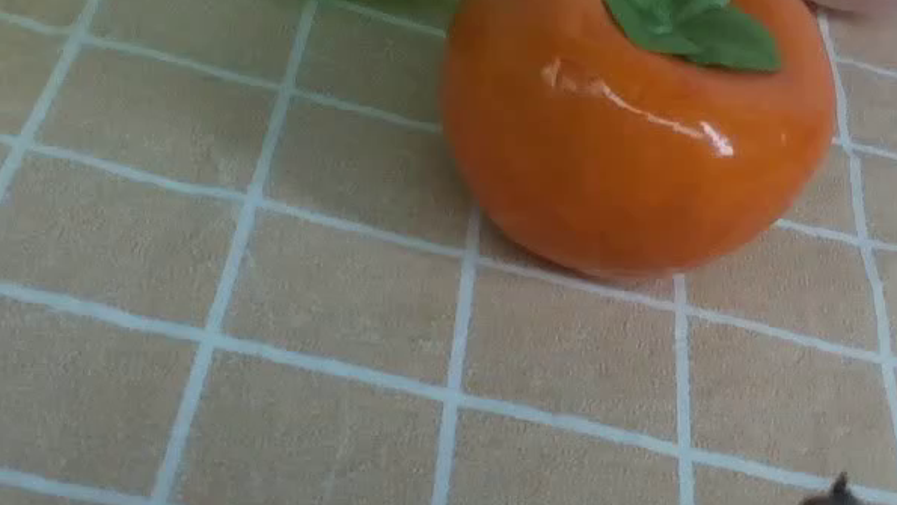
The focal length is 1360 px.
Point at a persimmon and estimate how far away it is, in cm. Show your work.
Position in the image: (635, 100)
Opposite edges: (440, 101), (835, 101)
Size in the image = 835 - 440 = 395 px
Actual size ≈ 8.2 cm
Depth = focal length · actual size / size in the image = 1360 · 8.2 / 395 = 28.2 cm
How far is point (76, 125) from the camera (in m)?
0.294
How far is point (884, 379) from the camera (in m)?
0.303
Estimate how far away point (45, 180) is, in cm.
28.0
